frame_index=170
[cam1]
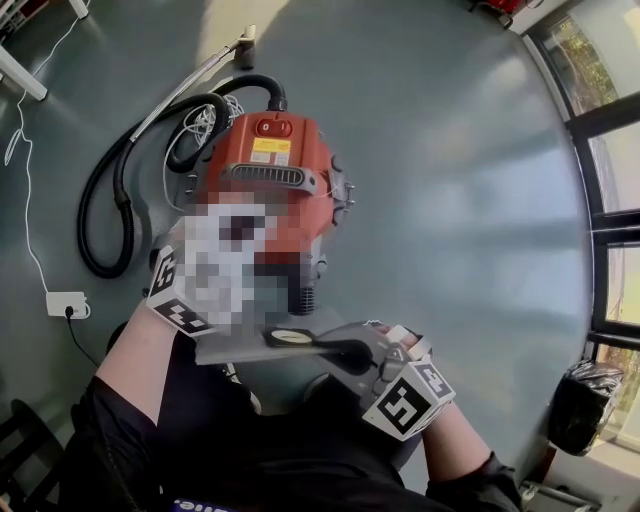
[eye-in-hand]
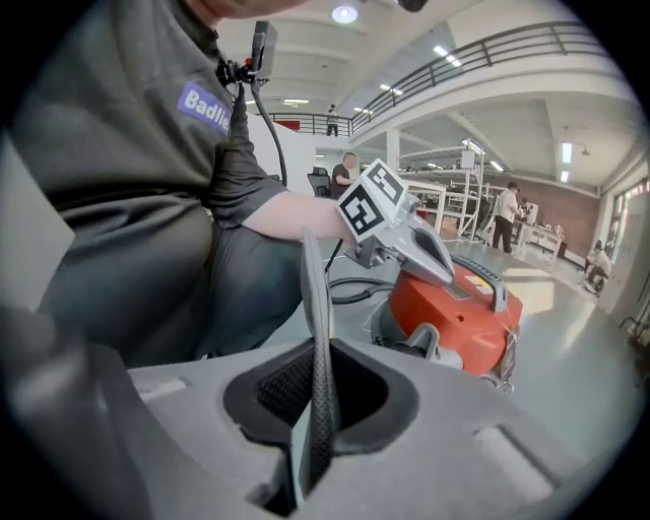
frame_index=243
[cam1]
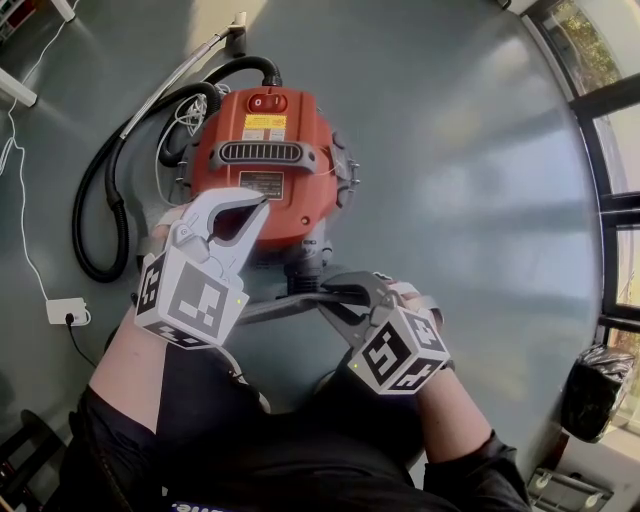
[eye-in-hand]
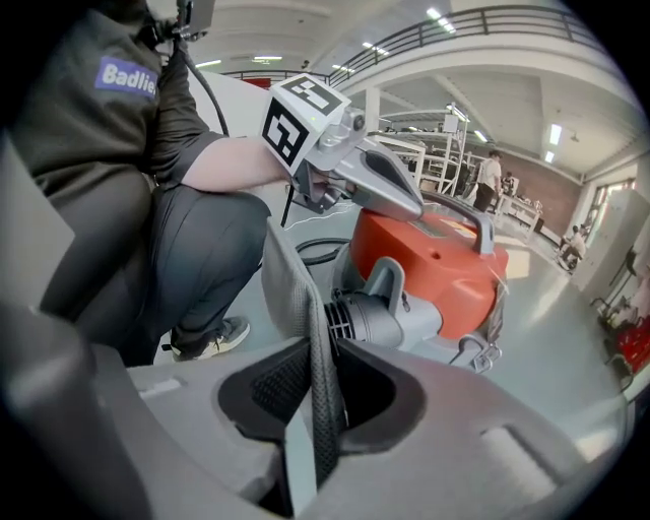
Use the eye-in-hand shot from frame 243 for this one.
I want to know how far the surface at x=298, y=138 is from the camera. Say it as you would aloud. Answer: Eleven centimetres
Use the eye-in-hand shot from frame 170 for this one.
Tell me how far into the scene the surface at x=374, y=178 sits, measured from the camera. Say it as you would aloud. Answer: Sixteen centimetres
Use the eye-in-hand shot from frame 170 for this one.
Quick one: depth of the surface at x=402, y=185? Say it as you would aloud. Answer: Nineteen centimetres
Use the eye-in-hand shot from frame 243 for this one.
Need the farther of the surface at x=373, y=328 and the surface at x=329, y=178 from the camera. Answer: The surface at x=329, y=178
